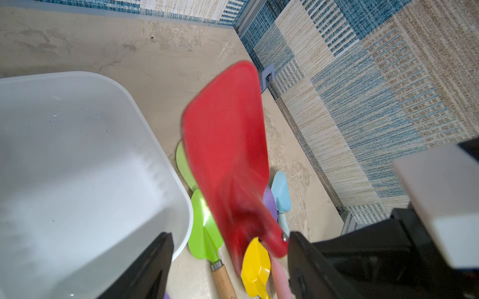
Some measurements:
How far is the pink handle seen at (282,284) from where the fingertips are? Report lengths in inches. Tell me briefly.
Answer: Around 11.9 in to the pink handle seen at (282,284).
